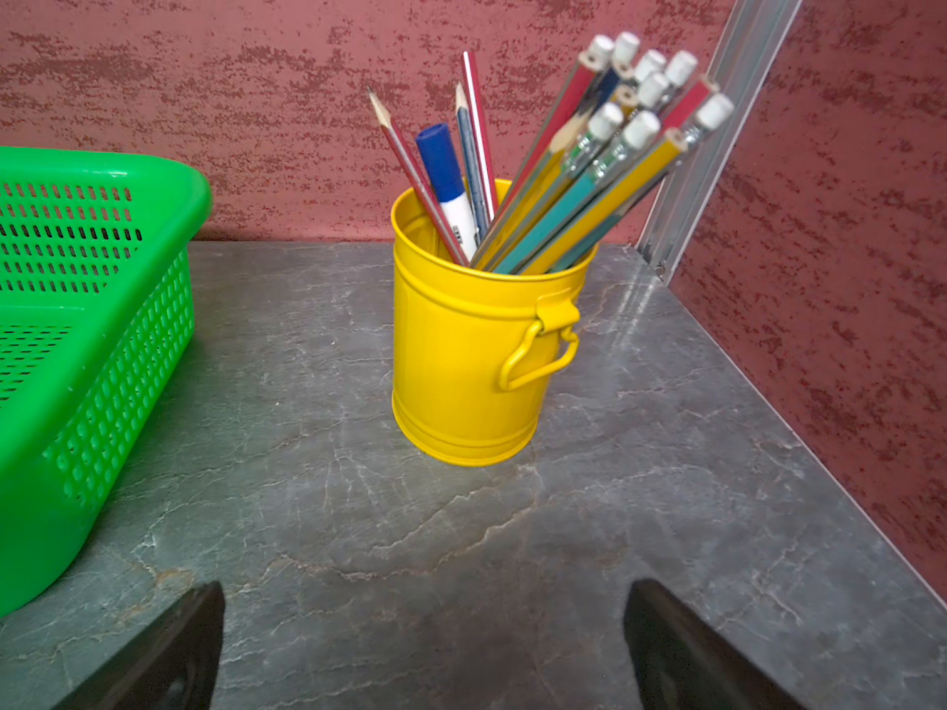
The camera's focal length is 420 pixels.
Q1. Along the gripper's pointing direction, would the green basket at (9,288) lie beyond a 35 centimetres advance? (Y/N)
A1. N

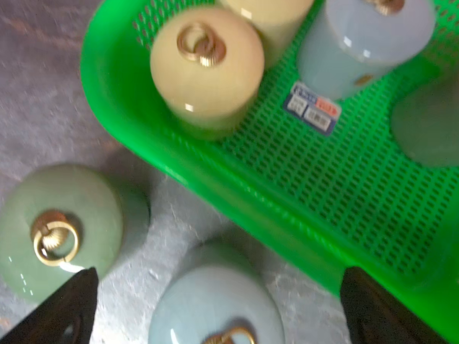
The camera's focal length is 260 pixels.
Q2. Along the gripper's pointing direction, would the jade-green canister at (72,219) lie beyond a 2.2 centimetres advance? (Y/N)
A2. Y

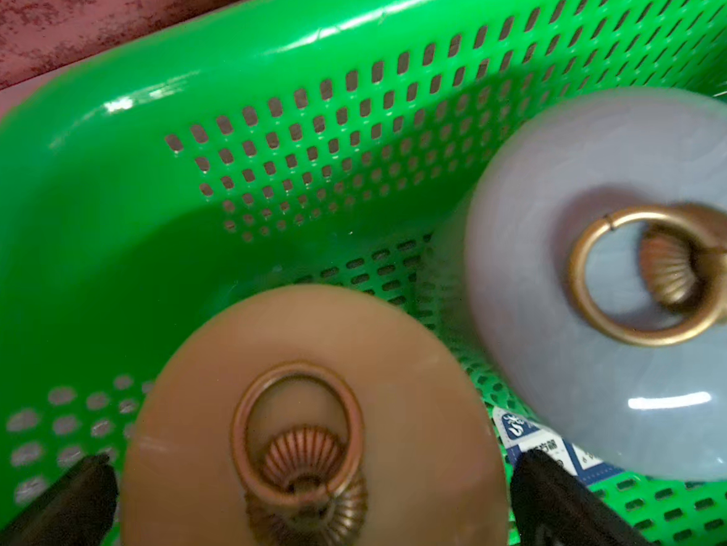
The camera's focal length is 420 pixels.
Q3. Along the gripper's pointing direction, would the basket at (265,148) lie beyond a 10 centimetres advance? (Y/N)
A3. N

